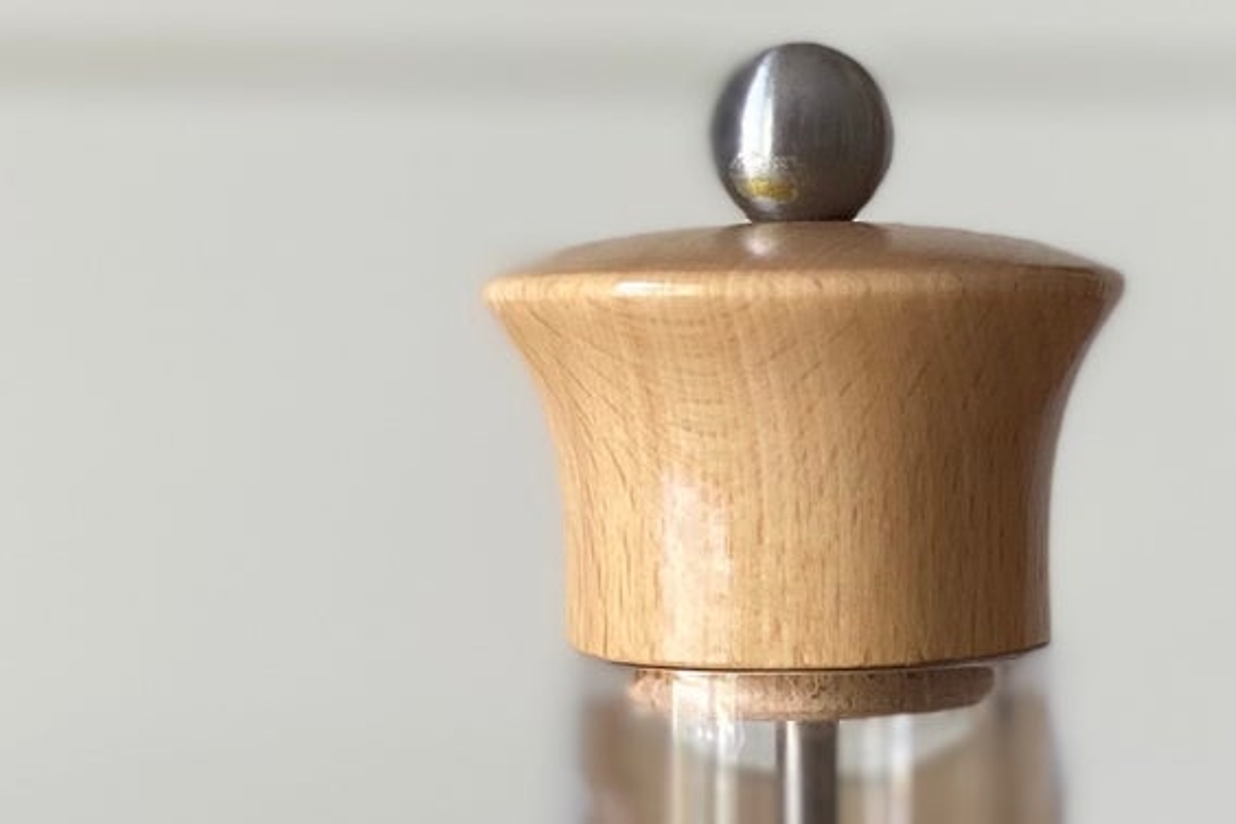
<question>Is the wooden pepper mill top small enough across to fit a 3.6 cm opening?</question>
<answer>No.</answer>
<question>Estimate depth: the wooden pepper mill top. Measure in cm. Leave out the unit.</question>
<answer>33.4</answer>
